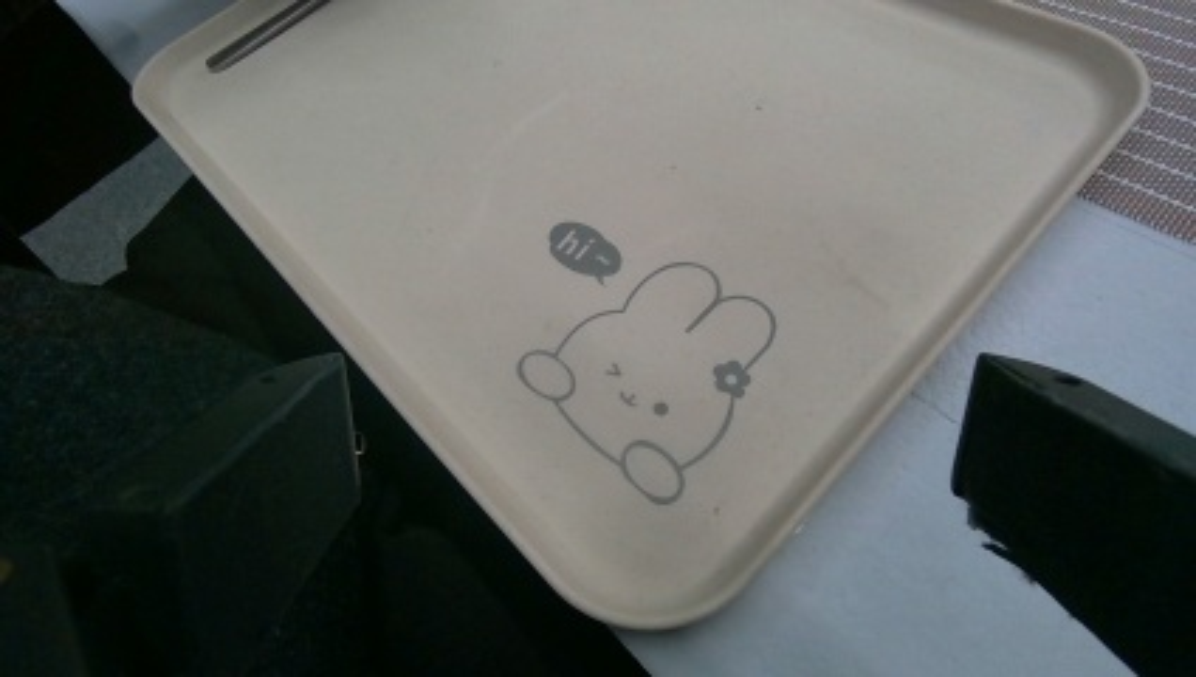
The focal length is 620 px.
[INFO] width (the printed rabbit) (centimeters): 6.6
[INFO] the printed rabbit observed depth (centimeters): 19.5
